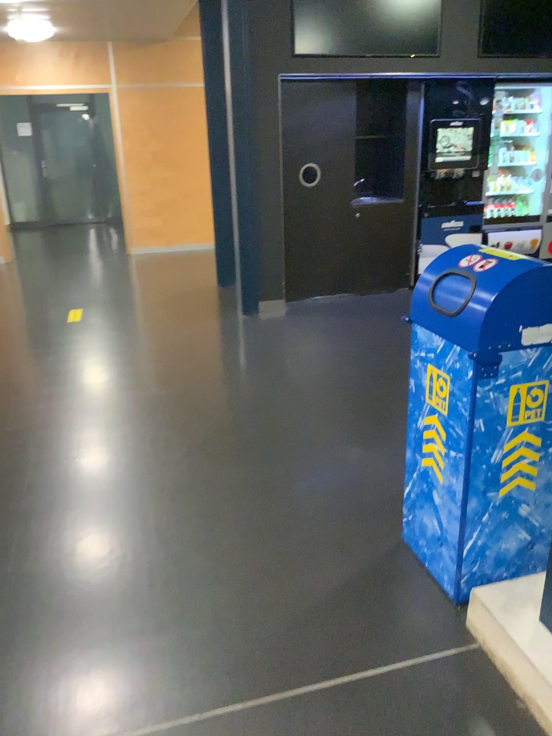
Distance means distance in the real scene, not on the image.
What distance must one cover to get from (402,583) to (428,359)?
0.79m

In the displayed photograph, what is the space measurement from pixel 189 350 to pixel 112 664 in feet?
8.93

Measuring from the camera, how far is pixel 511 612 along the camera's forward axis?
174cm

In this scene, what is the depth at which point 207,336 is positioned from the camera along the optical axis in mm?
4621

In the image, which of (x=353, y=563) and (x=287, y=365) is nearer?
(x=353, y=563)

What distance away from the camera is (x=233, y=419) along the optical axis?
10.8ft

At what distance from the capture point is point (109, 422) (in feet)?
10.8

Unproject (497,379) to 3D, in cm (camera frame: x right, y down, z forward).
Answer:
(62, 5, 172)

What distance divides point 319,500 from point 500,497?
86 centimetres

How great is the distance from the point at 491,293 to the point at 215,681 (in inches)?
51.4

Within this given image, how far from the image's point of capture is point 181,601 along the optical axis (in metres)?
2.01

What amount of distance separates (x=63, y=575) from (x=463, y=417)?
1.46 meters

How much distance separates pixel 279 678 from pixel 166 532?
0.82 m

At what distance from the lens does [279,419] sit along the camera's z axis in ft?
10.7

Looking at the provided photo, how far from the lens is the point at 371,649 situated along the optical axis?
1788 mm

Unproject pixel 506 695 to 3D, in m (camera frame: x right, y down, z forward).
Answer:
(0.61, 0.88, 1.61)

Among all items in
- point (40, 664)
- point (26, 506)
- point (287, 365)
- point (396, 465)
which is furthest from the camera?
point (287, 365)

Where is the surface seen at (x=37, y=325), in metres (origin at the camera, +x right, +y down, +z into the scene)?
(-1.91, -0.28, 4.95)

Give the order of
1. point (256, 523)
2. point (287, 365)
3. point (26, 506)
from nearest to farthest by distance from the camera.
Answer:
point (256, 523) → point (26, 506) → point (287, 365)

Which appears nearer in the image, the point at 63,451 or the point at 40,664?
the point at 40,664

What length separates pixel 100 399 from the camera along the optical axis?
3576mm

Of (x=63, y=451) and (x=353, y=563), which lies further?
(x=63, y=451)

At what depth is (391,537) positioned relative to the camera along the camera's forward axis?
232 cm
